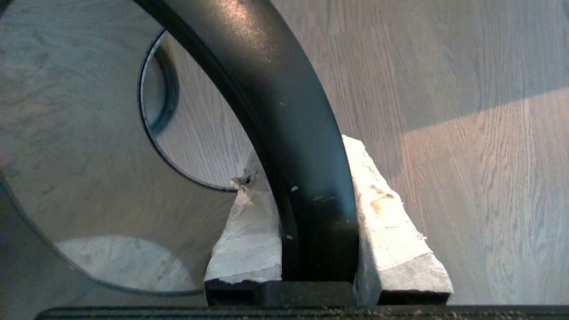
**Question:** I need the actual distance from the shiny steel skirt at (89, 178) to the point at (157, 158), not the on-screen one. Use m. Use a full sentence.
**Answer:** The actual distance between the shiny steel skirt at (89, 178) and the point at (157, 158) is close to 0.132 m.

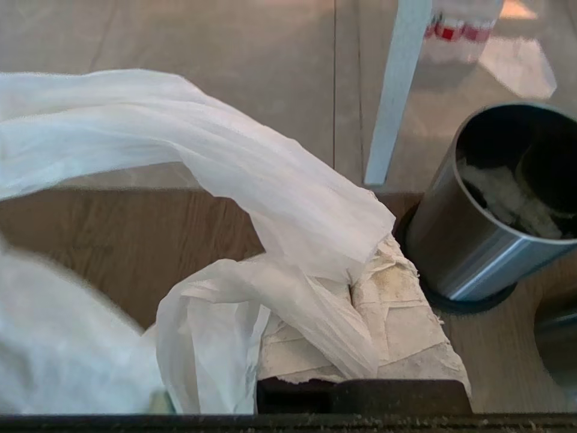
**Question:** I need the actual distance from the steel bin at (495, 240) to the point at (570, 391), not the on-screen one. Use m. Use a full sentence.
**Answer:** The actual distance between the steel bin at (495, 240) and the point at (570, 391) is close to 0.365 m.

